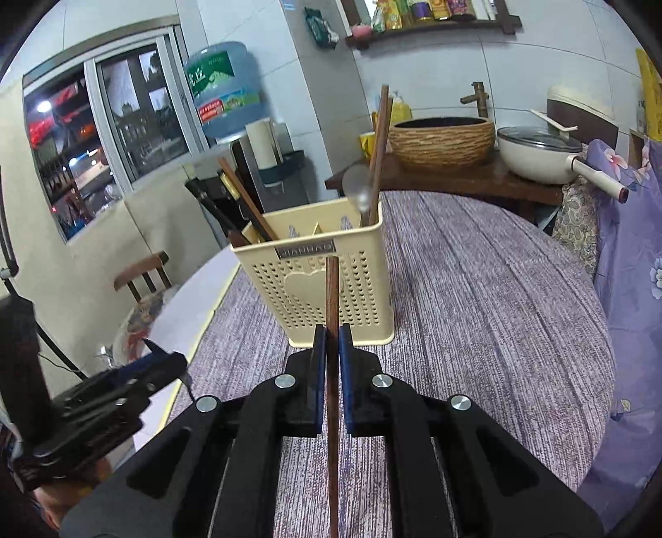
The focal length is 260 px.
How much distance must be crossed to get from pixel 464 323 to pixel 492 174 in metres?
0.560

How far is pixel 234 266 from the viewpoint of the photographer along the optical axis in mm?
523

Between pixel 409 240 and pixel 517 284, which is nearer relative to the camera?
pixel 517 284

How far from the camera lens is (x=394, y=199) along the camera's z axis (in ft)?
1.953

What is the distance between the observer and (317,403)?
0.074 metres

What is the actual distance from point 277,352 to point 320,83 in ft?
3.031

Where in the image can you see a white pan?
[538, 152]

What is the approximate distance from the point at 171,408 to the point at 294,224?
301 millimetres

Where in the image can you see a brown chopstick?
[332, 289]

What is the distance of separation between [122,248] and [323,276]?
0.957 meters

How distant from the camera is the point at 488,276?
1.039 ft

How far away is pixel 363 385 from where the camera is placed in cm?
8.0

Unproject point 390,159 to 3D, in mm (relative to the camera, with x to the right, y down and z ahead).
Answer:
(230, -422, 916)

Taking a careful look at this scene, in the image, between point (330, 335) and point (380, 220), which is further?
point (380, 220)

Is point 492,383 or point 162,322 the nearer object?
point 492,383

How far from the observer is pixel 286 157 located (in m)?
0.840

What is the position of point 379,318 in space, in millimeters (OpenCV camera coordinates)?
(50, 54, 259)

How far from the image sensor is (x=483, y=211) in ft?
1.487

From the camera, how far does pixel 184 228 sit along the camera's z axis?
95.4cm
